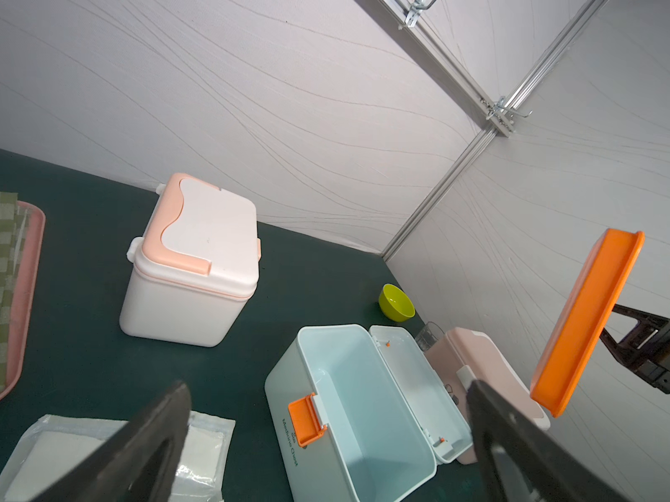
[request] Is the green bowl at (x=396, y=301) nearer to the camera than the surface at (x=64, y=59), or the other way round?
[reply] I'd say the surface at (x=64, y=59).
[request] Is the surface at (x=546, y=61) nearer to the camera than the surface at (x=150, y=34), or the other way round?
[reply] I'd say the surface at (x=150, y=34).
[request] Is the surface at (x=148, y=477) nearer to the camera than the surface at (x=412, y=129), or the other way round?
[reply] I'd say the surface at (x=148, y=477).
